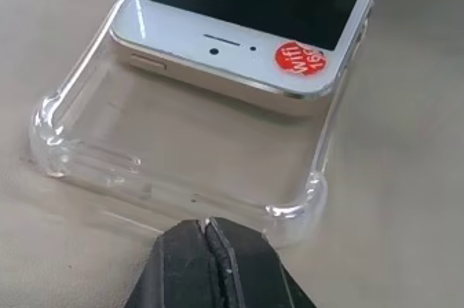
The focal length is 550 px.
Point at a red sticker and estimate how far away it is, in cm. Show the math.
Location: (296, 59)
Edge pixels: (276, 50), (322, 69)
Apparent span = √((322 − 276)² + (69 − 50)²) = 50 px
Real span ≈ 1.1 cm
Distance from the camera = focal length × real span ÷ apparent span = 550 × 1.1 ÷ 50 = 12.1 cm
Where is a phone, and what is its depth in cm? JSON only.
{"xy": [251, 11], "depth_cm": 12.7}
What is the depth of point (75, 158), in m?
0.113
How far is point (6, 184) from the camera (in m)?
0.112
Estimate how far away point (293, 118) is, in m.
0.123
